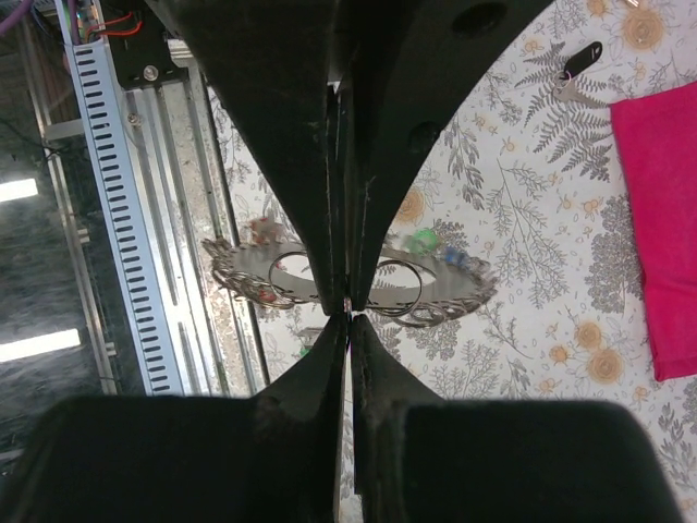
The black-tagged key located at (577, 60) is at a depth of 43.9 cm.
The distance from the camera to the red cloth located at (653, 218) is 44.6 cm.
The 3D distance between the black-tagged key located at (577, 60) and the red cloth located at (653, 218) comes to 18.4 cm.
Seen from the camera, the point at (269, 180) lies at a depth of 9.7 cm.
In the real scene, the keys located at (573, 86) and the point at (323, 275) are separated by 44.7 cm, point to point.
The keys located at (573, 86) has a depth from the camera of 45.0 cm.
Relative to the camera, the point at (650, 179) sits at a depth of 44.4 cm.
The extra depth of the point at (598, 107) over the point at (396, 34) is 38.7 cm.
